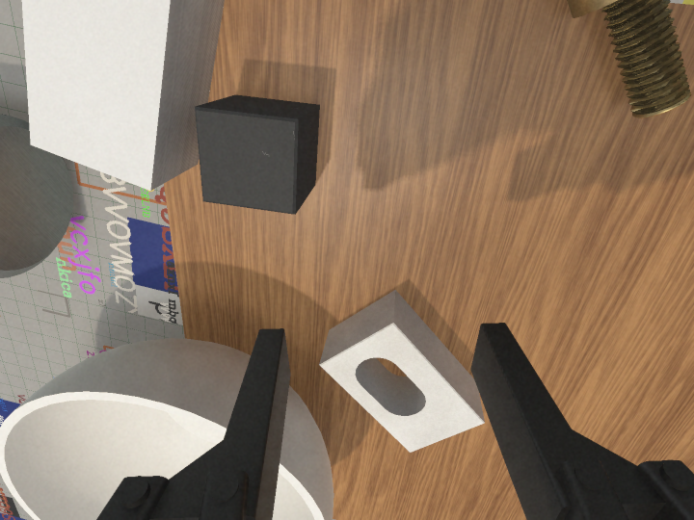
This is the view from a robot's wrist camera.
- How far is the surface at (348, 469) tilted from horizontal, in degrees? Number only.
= 0
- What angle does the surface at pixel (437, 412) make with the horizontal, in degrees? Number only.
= 0
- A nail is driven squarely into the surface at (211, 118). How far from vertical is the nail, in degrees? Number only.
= 0
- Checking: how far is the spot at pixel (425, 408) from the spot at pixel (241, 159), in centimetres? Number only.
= 14.2
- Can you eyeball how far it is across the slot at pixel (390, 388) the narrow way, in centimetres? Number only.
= 2.2
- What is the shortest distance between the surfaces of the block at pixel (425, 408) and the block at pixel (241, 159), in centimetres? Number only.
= 6.4
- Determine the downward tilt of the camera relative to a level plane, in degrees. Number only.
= 60
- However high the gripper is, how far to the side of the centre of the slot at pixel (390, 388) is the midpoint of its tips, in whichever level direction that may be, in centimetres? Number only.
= 7.2
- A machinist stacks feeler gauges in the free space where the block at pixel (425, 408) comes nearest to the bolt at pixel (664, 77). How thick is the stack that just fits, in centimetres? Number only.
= 11.3
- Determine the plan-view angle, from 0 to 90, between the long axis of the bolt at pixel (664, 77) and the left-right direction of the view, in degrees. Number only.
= 59
